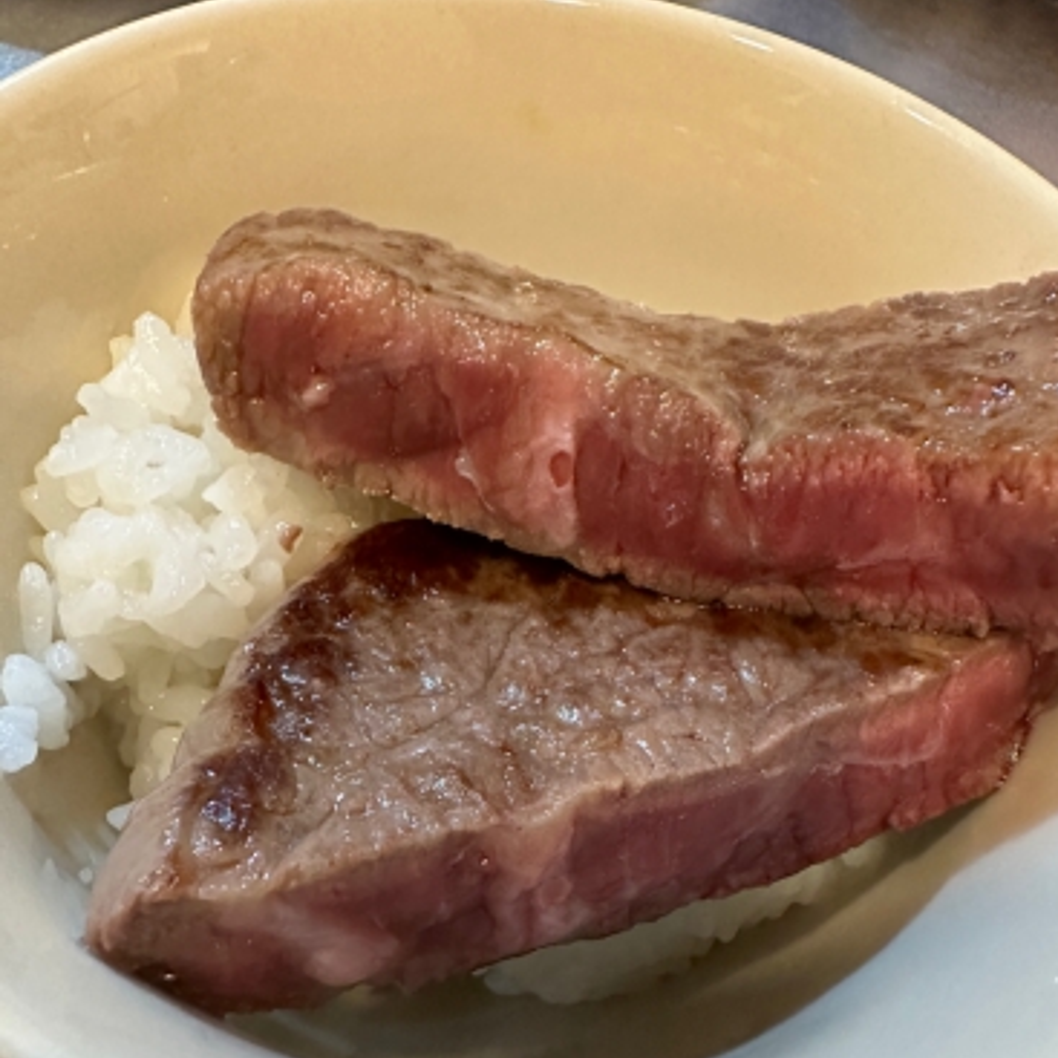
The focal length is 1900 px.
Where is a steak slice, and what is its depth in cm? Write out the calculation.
Location: (523, 774)
Edges: (116, 851), (1033, 678)
Size in the image = √((1033 - 116)² + (851 - 678)²) = 933 px
True size ≈ 7.9 cm
Depth = focal length × true size / size in the image = 1900 × 7.9 / 933 = 16.1 cm
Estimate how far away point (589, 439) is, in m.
0.17
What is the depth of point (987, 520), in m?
0.16
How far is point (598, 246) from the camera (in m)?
0.21
